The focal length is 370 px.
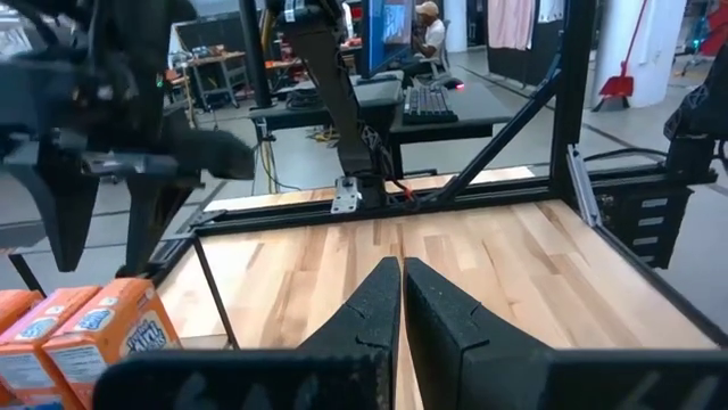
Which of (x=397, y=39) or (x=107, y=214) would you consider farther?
(x=107, y=214)

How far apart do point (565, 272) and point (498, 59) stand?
18.706 feet

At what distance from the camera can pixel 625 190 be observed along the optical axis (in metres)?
0.69

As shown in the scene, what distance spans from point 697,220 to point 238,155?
2640 millimetres

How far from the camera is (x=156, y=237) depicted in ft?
0.86

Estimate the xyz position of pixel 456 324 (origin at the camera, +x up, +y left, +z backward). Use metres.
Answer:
(-0.021, -0.016, -0.066)

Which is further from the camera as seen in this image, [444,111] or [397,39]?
[397,39]

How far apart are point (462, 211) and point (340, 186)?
0.911 ft

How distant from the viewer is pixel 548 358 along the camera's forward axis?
1.39 inches

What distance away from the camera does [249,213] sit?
785mm

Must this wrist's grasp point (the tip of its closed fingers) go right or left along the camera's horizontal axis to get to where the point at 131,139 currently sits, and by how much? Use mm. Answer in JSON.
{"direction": "left", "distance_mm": 167}

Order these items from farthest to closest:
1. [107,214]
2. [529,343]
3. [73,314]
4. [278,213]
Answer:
[107,214], [278,213], [73,314], [529,343]

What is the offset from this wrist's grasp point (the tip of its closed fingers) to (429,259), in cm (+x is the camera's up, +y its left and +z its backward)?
(-6.1, -8.9, -47.6)

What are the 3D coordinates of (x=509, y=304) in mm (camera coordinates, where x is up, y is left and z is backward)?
(-124, -183, -474)

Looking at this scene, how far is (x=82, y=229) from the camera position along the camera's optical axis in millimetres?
267

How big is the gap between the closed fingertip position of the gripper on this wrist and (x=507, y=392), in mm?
67

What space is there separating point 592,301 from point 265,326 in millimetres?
424

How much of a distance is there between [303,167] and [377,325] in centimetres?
341.5

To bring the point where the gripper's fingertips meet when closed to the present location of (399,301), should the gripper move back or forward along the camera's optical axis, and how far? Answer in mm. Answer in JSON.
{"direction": "back", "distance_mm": 31}

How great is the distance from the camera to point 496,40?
5405mm

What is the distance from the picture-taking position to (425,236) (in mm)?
646

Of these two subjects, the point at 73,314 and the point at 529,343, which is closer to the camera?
the point at 529,343

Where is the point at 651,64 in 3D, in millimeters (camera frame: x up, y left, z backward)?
(1399, -2762, -3541)

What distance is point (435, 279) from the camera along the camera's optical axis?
0.291 feet

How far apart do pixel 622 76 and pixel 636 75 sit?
13.4cm

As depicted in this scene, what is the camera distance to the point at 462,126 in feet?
3.43

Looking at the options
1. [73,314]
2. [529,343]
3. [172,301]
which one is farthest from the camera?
[172,301]
